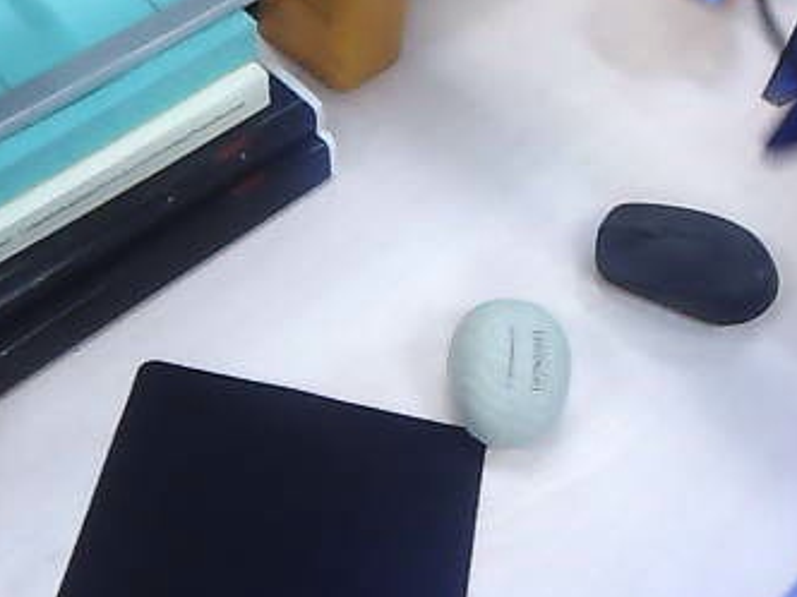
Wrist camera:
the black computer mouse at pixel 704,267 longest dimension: 9.7 cm
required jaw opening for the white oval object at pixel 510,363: 5.5 cm
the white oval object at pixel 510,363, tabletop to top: 5.1 cm
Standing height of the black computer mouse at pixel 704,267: 3.1 cm
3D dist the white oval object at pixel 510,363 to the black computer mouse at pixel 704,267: 14.1 cm
